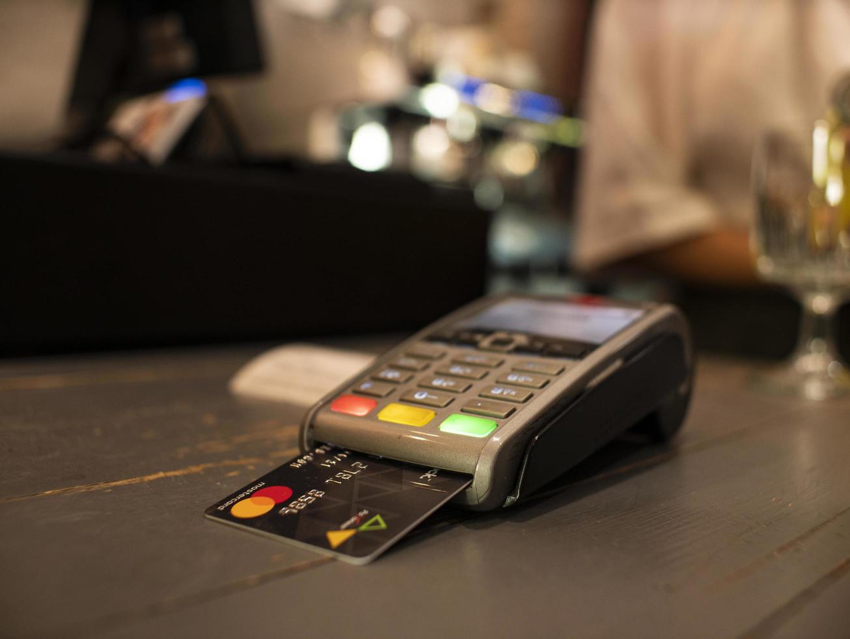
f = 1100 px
Input: Range to the credit card at x=340, y=503, in centimetres?
Output: 30.6 centimetres.
Input: Range to the terminal rubber grip, in centimetres?
Output: 35.3 centimetres.
Input: Range to the glass stem, in centimetres?
Output: 56.5 centimetres.
Input: Range to the terminal keypad, in centimetres?
Output: 35.1 centimetres.
Input: Range to the terminal display screen at x=555, y=320, in centimetres?
Output: 40.0 centimetres.
